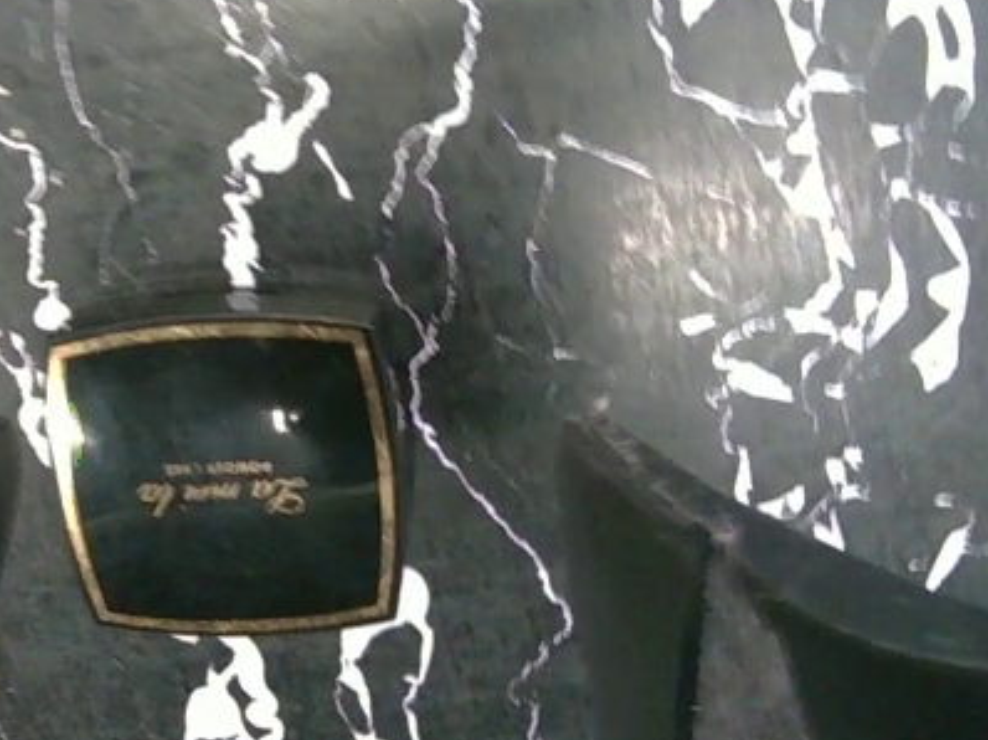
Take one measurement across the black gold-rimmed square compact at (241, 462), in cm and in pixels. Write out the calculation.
Actual size ≈ 6.5 cm
Endpoints: (58, 474), (405, 453)
Size in the image = sqrt((405 - 58)^2 + (474 - 453)^2) = 348 px
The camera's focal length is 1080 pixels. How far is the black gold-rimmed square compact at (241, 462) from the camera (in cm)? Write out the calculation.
Distance from the camera = focal length * actual size / size in the image = 1080 * 6.5 / 348 = 20.2 cm
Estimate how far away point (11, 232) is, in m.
0.21
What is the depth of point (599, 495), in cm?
12.5
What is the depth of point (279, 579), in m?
0.20
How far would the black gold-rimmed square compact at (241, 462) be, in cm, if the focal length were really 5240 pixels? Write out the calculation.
Distance from the camera = focal length * actual size / size in the image = 5240 * 6.5 / 348 = 97.9 cm
